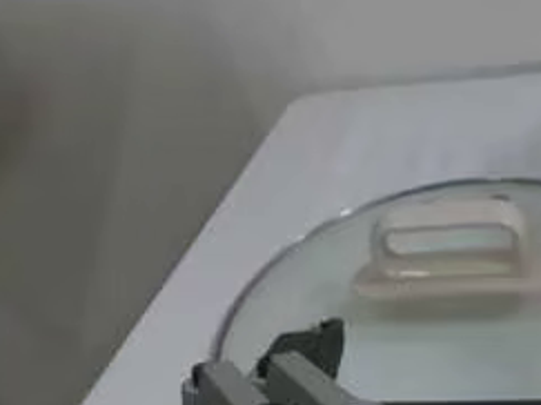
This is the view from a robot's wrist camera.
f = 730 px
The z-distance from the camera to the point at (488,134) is 59.6 cm.
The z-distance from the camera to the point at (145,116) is 86.4 cm.
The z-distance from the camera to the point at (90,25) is 82.4 cm.
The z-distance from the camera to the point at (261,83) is 79.6 cm.
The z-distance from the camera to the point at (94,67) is 85.1 cm.
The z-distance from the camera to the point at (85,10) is 81.6 cm.
